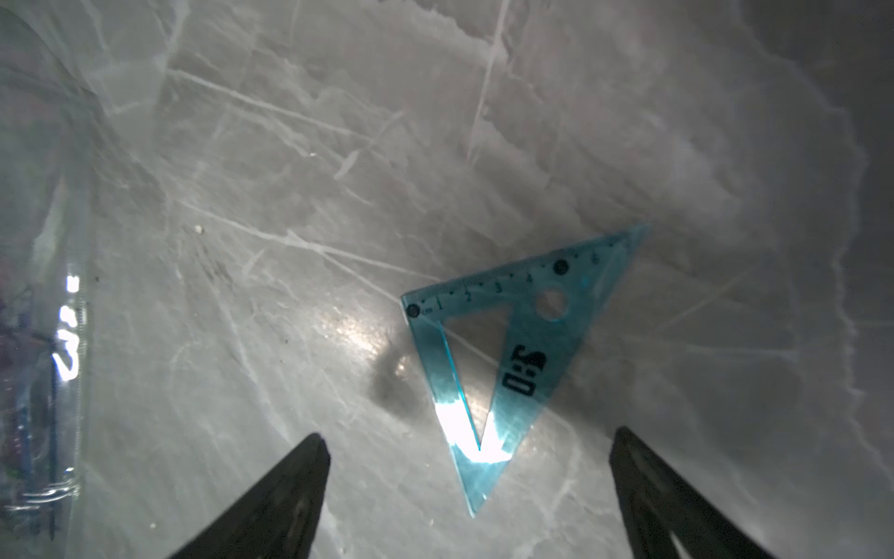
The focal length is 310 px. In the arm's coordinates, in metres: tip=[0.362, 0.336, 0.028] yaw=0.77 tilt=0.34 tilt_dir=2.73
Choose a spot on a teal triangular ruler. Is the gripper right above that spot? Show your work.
Teal triangular ruler: at (487, 348)
Spot straight below the gripper: (468, 422)
Error right in the picture ≈ 0.007 m
Error up in the picture ≈ 0.026 m
Picture right, in the arm's axes = (cos(yaw), sin(yaw)) = (cos(0.77), sin(0.77)) = (0.718, 0.696)
Picture up, in the arm's axes = (-sin(yaw), cos(yaw)) = (-0.696, 0.718)
Move = error right × picture right + error up × picture up = 0.007 × (0.718, 0.696) + 0.026 × (-0.696, 0.718) = (-0.013, 0.024) m
Target = tip + move = (0.362, 0.336) + (-0.013, 0.024) = (0.349, 0.360) m
Distance to move = √((-0.013)² + 0.024²) = 0.027 m
Lined up (within 0.02 m)? 0.027 ≥ 0.02, so no
